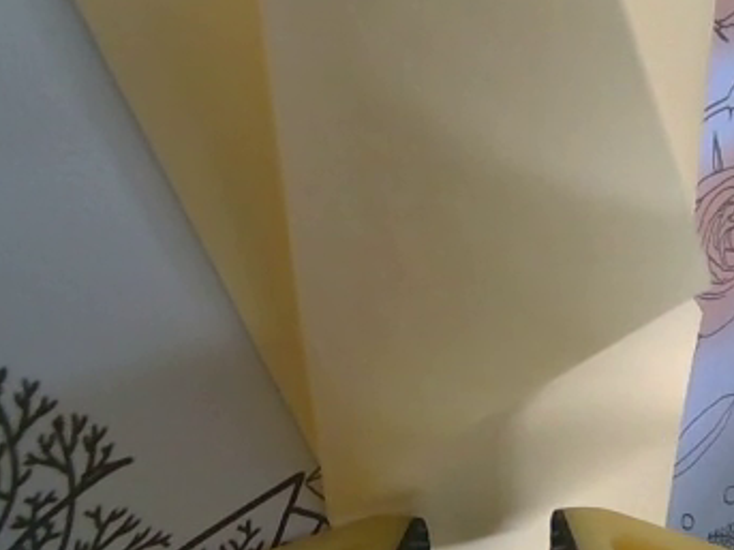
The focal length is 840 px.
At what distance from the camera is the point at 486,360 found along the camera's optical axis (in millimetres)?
91

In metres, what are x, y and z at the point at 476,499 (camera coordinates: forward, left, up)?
(0.098, -0.013, -0.026)

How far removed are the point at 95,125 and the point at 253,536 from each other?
4.2 centimetres

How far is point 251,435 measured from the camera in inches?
3.13

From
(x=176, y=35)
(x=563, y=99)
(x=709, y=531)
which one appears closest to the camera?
(x=176, y=35)

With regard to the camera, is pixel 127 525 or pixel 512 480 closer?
pixel 127 525

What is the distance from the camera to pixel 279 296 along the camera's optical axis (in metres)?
0.08

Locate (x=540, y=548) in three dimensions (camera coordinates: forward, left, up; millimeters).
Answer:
(107, -22, -35)

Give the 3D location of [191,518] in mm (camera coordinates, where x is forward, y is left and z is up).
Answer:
(78, 16, -22)

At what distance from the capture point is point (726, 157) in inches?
4.33

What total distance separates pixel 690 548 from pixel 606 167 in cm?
4.2

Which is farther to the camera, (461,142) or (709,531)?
(709,531)

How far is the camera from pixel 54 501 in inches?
2.79

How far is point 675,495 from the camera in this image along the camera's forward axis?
0.417 feet

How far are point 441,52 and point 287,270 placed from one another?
2.5cm

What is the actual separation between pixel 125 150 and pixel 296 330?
0.02 m

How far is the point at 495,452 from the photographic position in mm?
97

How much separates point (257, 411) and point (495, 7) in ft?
0.15

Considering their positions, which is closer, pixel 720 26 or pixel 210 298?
pixel 210 298

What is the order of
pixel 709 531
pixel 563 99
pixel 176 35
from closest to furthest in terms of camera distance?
1. pixel 176 35
2. pixel 563 99
3. pixel 709 531

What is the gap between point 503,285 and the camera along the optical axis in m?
0.09

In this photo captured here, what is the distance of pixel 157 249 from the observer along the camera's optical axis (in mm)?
69
